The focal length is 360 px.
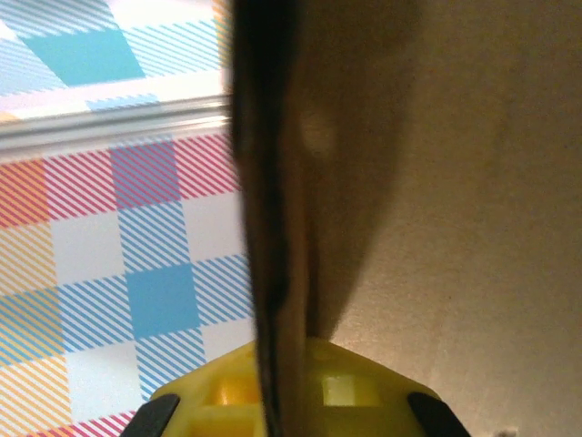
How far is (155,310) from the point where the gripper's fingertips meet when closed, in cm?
42.9

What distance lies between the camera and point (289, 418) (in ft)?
0.197

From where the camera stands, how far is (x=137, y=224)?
0.486 meters

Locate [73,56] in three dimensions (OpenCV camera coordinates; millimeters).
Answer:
(-215, -164, 356)

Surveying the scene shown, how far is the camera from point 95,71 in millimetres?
386

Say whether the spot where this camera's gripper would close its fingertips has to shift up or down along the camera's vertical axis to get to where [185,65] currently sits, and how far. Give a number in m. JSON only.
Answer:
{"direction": "up", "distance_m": 0.211}

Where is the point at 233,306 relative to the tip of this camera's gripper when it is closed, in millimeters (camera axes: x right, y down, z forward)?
(-74, 82, 392)

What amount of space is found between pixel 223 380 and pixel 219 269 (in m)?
0.428

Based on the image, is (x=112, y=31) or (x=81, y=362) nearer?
(x=112, y=31)

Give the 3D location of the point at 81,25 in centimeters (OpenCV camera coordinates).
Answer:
(-18.4, -17.4, 31.7)

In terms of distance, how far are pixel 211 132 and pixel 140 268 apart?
0.697 ft

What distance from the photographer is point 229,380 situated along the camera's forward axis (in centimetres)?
7.1

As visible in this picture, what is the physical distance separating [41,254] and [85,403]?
20.2 cm

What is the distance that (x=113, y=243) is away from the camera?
0.480m

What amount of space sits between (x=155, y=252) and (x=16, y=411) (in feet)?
0.838

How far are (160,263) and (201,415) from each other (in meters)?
0.453

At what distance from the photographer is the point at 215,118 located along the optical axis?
19.75 inches

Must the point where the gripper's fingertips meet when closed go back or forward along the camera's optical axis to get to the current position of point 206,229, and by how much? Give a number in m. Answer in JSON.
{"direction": "forward", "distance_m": 0.402}

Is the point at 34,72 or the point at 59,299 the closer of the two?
the point at 34,72

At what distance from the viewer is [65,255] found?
472mm

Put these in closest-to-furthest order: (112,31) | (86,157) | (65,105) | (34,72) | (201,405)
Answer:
(201,405), (112,31), (34,72), (65,105), (86,157)

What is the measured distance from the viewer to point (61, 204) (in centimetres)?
47.9

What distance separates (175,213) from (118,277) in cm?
11.3

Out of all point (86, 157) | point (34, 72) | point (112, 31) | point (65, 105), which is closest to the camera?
point (112, 31)

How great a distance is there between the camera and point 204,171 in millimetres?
505

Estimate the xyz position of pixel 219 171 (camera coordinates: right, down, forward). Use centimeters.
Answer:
(-9.5, -6.8, 50.7)
